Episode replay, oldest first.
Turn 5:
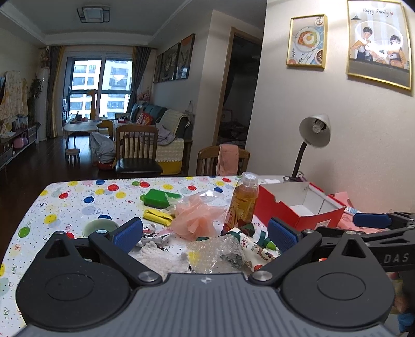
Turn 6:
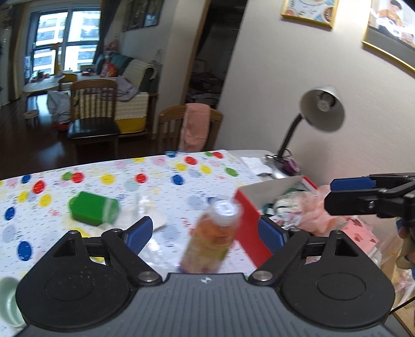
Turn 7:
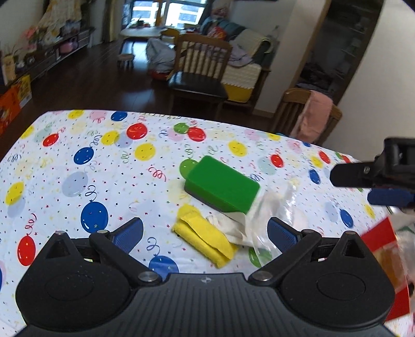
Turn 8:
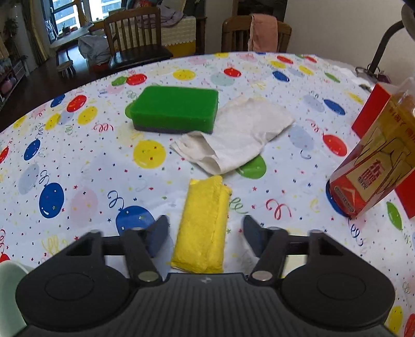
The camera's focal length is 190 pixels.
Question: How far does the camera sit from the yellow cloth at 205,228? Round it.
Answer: 15cm.

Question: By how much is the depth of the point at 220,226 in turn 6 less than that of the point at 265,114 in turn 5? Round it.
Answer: 105cm.

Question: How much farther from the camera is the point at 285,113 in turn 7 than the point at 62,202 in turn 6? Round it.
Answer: 53cm.

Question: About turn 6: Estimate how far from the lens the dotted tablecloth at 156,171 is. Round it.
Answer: 57cm.

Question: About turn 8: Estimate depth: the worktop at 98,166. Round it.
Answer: 21cm.

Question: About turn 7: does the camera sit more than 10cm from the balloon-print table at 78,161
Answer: Yes.

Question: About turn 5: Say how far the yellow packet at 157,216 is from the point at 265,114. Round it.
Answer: 109cm.

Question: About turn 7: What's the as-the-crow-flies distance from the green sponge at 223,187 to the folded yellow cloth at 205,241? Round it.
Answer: 9cm.

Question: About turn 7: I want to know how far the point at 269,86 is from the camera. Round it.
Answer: 180cm.

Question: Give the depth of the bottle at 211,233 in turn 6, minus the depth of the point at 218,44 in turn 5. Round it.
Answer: -176cm.

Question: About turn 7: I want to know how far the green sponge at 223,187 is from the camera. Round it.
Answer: 29cm.

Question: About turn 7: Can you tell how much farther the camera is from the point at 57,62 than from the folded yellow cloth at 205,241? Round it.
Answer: 184cm.

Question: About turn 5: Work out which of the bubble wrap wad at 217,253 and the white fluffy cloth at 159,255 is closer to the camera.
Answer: The bubble wrap wad.

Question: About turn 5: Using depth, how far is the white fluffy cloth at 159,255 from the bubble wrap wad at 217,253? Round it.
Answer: 14cm.

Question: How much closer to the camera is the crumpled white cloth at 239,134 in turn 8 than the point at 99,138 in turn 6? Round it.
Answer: 105cm.

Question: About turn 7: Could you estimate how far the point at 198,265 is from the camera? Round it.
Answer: 23cm.

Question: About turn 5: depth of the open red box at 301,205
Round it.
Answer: 75cm.

